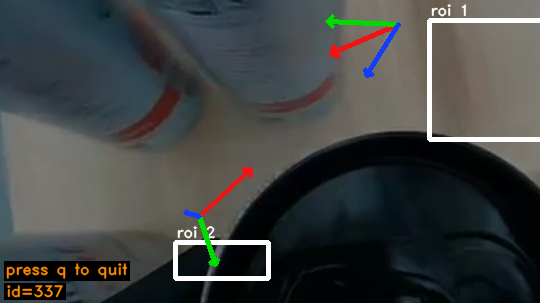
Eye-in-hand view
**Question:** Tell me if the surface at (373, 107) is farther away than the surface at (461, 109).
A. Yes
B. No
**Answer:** B

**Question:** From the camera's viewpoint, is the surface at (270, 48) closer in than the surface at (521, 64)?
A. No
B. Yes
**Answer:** B

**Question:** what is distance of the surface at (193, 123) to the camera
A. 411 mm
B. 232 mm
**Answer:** B

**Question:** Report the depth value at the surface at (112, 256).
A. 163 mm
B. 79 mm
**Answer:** A

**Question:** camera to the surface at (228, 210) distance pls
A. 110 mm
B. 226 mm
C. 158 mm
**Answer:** B

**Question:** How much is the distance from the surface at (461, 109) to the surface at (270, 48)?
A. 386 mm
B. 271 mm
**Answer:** B

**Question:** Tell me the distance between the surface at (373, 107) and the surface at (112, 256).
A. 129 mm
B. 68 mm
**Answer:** A

